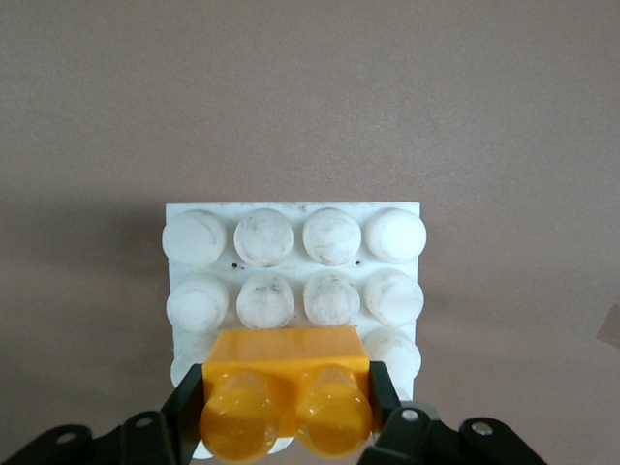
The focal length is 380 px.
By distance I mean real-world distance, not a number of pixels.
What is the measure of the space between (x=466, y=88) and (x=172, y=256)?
0.552ft

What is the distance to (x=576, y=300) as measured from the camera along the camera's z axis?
218 millimetres

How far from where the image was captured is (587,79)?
199 millimetres

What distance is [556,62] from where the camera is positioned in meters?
0.20

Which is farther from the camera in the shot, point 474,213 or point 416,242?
point 474,213

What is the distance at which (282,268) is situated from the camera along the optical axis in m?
0.19

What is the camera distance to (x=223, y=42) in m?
0.18

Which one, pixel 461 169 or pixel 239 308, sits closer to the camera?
pixel 239 308

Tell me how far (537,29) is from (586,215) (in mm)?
105

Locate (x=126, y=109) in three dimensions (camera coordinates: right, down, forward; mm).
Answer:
(-90, -61, 179)

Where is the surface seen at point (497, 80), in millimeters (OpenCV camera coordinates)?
(96, -81, 195)

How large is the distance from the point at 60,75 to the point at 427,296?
21.4 centimetres

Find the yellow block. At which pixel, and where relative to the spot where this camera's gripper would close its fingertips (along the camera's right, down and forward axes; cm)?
(288, 392), offset (0.1, -0.5, -2.6)

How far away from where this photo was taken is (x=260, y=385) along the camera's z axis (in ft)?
0.43

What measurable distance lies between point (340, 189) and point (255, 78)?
6.9cm

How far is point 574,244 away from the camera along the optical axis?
0.21m

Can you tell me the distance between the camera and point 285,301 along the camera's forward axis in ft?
0.58

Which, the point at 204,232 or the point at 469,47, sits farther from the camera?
the point at 469,47
